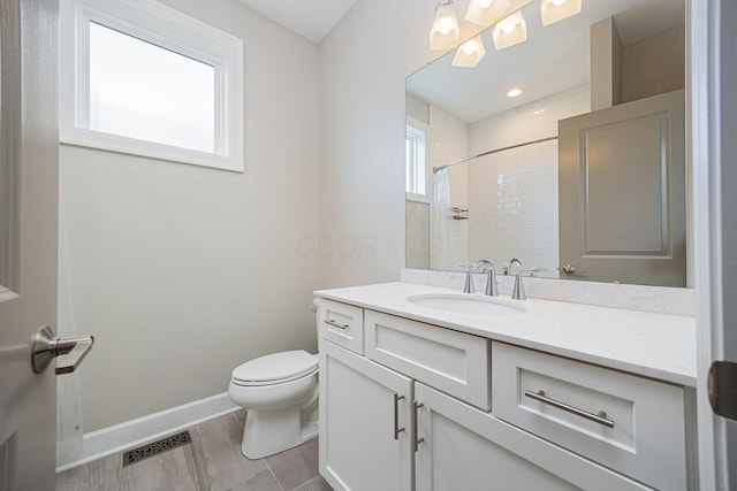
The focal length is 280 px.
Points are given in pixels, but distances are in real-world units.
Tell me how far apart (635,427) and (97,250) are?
206cm

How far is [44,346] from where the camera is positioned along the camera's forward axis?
1.36 ft

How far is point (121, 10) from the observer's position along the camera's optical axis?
1.50m

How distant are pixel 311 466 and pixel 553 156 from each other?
1.70 m

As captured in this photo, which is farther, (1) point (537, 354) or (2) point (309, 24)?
(2) point (309, 24)

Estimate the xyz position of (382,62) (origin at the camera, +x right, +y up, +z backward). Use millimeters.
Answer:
(85, 1076, -1652)

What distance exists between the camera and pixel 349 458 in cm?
101

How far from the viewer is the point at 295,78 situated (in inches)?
82.3

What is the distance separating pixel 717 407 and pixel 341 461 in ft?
3.62

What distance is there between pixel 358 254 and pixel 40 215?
148cm

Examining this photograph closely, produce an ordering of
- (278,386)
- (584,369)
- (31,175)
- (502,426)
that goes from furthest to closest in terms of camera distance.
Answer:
(278,386)
(502,426)
(584,369)
(31,175)

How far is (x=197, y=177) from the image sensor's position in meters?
1.69

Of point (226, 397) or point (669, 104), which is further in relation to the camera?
point (226, 397)

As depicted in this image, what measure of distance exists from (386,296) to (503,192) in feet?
2.14

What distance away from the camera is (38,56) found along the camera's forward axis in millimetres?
405

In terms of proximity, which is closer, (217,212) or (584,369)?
(584,369)

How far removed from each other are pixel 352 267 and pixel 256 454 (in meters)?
1.11

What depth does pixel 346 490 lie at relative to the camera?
1.01 metres

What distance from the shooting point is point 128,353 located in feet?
4.88

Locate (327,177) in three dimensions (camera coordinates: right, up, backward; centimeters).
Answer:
(-31, 51, -212)

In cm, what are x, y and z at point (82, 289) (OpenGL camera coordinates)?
(-140, -21, -138)

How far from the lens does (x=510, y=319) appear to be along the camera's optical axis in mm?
745

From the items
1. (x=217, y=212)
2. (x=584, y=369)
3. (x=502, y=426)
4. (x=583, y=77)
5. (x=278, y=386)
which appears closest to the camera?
(x=584, y=369)
